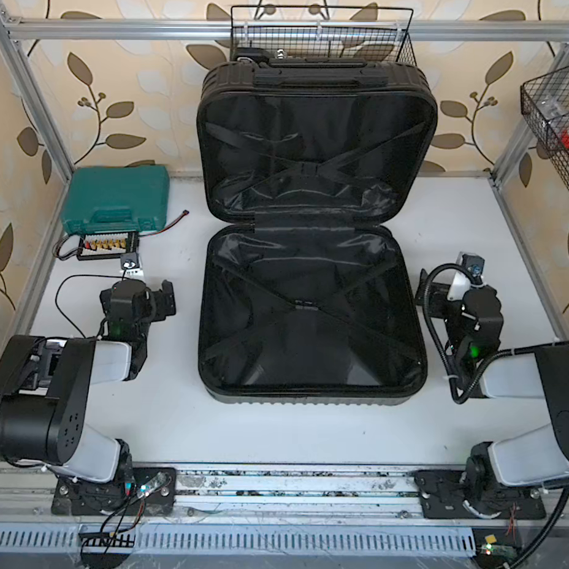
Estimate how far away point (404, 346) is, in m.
0.833
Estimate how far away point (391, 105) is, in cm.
86.1
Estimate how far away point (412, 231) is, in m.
1.104
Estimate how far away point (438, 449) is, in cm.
81.0
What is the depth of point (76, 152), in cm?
122.9
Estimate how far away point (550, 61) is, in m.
1.013
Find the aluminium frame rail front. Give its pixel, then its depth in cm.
(222, 512), 74.3 cm
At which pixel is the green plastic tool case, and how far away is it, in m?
(99, 199), 1.133 m
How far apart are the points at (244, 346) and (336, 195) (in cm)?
39.8
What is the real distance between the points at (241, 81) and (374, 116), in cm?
29.3
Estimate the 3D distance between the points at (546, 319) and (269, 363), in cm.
59.9
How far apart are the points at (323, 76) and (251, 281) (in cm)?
42.0
